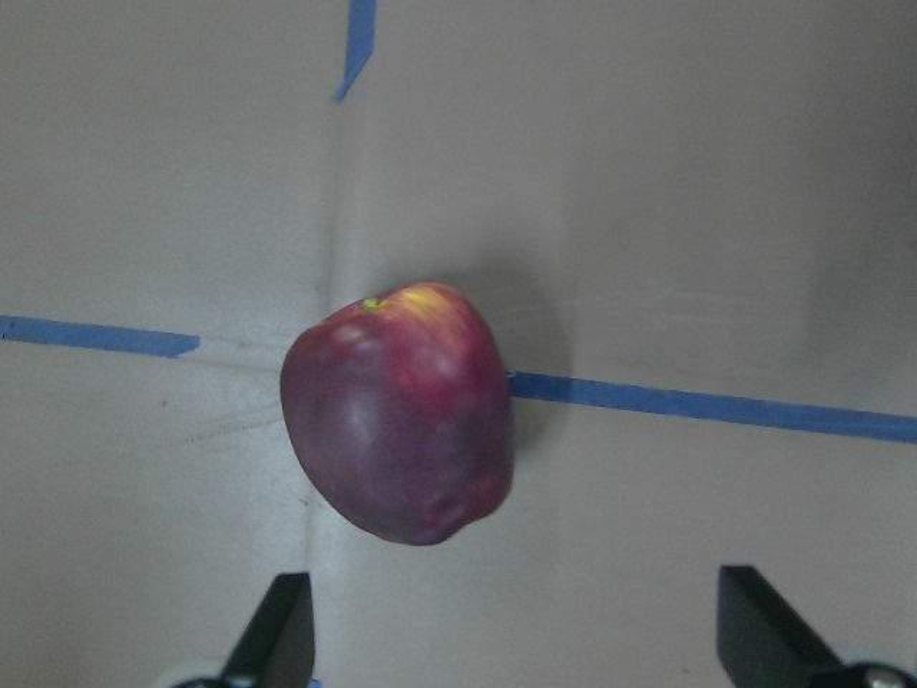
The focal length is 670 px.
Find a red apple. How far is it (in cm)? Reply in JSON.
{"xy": [396, 393], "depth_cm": 18.5}
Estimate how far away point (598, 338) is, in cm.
22.8
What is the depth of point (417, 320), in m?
0.196
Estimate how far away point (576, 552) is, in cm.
23.6
